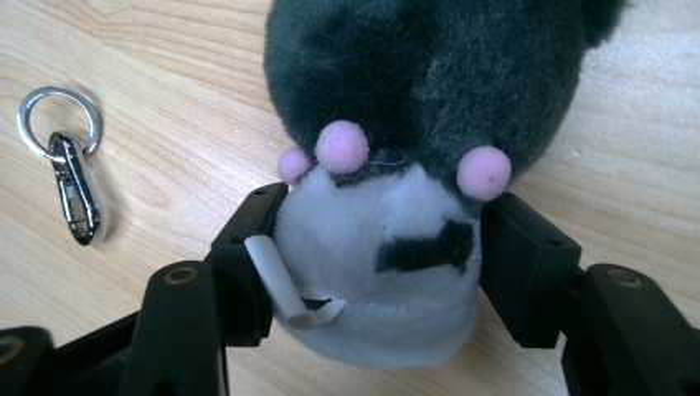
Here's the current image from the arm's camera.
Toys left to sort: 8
what is distance between the plush toy located at (413, 124) and point (337, 317)
Answer:
About 4.4 cm
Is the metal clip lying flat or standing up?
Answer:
The metal clip is lying flat on the table.
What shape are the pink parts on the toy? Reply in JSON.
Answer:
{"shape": "round"}
What's the camera's distance to the plush toy located at (413, 124)?
Answer:
About 7.1 cm
Determine the distance from the clip located at (66, 177) to point (600, 136).
Answer:
About 19.0 cm
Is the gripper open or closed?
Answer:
Closed around the toy
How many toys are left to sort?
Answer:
8 toys
Taking 10 cm as the threshold, is point (453, 281) beyond it from the camera? Reply YES or NO.
Answer:
NO
